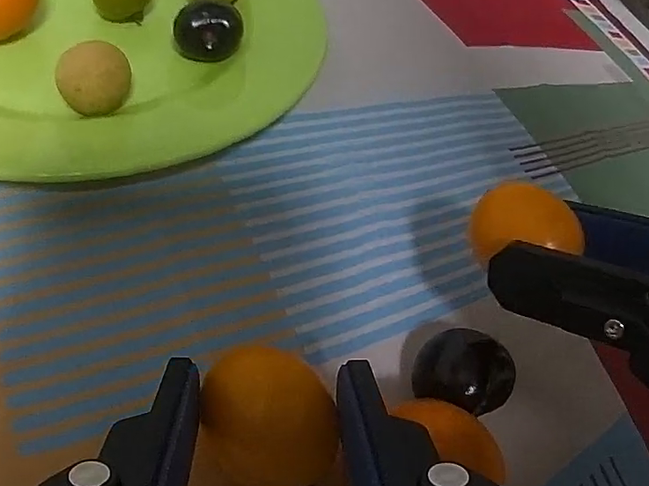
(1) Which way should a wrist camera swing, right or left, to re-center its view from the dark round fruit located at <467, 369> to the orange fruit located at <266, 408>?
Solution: Left
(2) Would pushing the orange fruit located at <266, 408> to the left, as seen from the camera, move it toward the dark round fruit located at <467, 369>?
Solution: No
